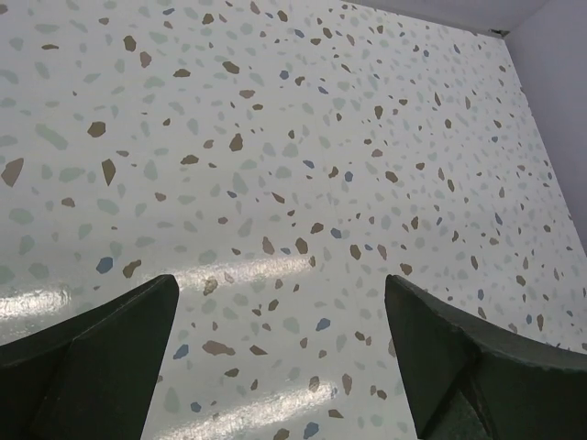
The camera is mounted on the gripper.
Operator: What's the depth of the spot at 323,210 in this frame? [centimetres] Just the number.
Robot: 42.9
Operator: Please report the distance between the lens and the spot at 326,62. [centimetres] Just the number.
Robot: 50.3
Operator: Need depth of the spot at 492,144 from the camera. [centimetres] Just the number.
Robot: 61.5
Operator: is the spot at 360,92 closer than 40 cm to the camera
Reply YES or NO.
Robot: NO.
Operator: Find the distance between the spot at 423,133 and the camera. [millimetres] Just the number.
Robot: 546
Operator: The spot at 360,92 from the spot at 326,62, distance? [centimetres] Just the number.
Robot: 6.3
